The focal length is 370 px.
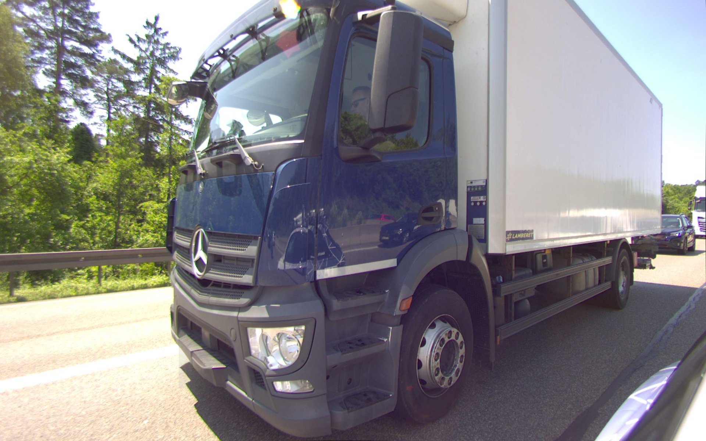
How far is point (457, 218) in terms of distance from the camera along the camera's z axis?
3.52 m

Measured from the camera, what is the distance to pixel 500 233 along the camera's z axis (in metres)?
3.15

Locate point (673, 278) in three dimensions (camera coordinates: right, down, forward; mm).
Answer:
(8018, 1477, 9007)

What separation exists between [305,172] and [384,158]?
565 millimetres

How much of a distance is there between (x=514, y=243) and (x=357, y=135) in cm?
182

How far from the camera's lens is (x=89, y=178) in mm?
17910

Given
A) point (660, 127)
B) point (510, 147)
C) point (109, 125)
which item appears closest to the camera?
point (510, 147)

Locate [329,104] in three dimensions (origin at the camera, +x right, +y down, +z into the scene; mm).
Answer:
(-107, -610, 2068)

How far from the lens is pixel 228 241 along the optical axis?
260 cm

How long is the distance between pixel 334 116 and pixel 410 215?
85cm

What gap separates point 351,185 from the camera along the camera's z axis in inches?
86.5

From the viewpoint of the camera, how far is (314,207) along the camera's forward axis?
6.72ft

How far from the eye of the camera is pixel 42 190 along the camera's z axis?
13.3m

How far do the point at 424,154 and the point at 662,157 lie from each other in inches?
319

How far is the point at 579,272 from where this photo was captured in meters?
4.90

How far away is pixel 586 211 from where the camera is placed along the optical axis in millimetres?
4548

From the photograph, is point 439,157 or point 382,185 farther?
point 439,157

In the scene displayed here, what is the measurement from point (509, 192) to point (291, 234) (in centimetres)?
208

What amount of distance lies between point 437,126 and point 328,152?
1066 millimetres

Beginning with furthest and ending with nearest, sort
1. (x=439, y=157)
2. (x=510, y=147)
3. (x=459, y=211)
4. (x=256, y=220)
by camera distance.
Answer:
(x=510, y=147)
(x=459, y=211)
(x=439, y=157)
(x=256, y=220)

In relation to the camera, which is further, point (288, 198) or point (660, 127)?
point (660, 127)

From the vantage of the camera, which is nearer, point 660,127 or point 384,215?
point 384,215

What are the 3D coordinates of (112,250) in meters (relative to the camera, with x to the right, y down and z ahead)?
(-4.75, 0.66, 7.35)
